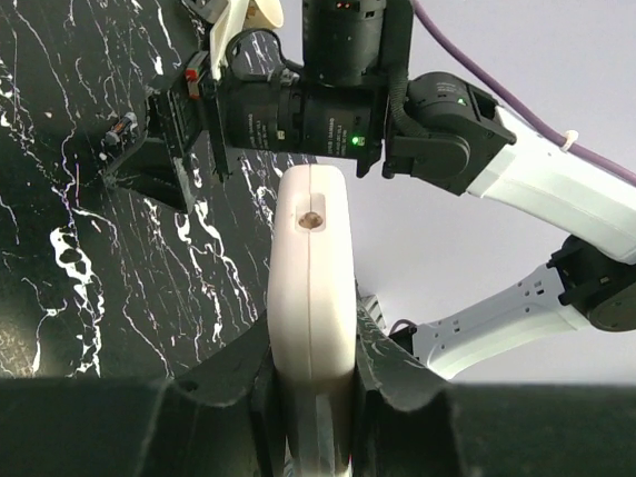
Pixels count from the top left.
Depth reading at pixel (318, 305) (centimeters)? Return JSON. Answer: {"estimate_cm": 7.9}
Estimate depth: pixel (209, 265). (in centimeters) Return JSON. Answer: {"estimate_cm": 44.9}
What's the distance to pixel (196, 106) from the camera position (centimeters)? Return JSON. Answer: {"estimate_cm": 30.4}
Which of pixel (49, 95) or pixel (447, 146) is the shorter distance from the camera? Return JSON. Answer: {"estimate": "pixel (447, 146)"}
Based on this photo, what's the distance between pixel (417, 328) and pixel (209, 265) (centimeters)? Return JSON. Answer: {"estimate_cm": 27.6}
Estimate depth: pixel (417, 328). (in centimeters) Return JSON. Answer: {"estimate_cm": 55.3}
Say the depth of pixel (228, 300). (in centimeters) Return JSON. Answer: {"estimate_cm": 45.9}
